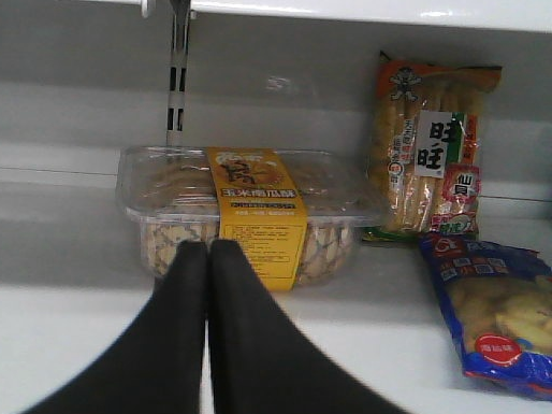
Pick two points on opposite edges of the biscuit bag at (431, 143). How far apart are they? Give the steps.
Real size ≈ 17.9 cm
Endpoints: (421, 232), (440, 66)
Apparent size = √((440 - 421)² + (232 - 66)²) = 167 px
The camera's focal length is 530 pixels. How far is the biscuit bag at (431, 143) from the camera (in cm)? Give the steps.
Depth = focal length · real size / apparent size = 530 · 17.9 / 167 = 56.8 cm
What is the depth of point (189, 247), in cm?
11.2
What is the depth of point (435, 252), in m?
0.53
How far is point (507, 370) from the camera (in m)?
0.37
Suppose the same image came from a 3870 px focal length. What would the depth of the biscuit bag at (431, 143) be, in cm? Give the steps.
Depth = focal length · real size / apparent size = 3870 · 17.9 / 167 = 414.8 cm
